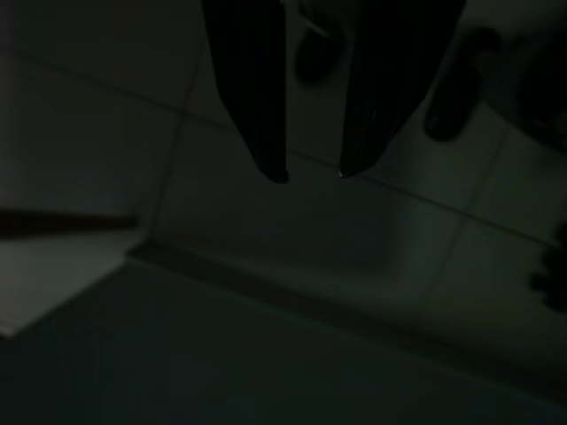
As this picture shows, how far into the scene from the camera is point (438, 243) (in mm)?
710

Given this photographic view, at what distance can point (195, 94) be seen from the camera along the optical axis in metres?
0.694

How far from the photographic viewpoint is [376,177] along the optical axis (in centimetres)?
69.2

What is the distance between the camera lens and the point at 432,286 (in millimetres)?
737

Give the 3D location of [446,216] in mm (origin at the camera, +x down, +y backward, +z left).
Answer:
(-3, -693, -322)

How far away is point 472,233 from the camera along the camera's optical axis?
697 millimetres

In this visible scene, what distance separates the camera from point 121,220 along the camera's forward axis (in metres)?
0.762

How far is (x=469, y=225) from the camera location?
69.4 cm

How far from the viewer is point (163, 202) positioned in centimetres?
76.0

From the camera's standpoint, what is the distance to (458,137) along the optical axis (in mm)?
652

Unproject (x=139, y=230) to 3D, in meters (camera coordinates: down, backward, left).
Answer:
(0.028, -0.775, 0.321)
